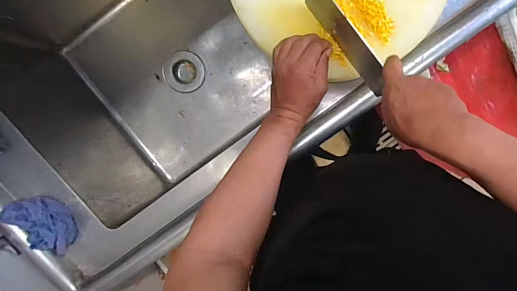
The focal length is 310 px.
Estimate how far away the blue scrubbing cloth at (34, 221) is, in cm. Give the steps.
Edge pixels: (0, 221), (77, 221)
Actual size ≈ 14.3 cm
Size in pixels = 77 - 0 = 77 px
Distance from the camera = focal length · actual size / size in pixels = 310 · 14.3 / 77 = 57.6 cm
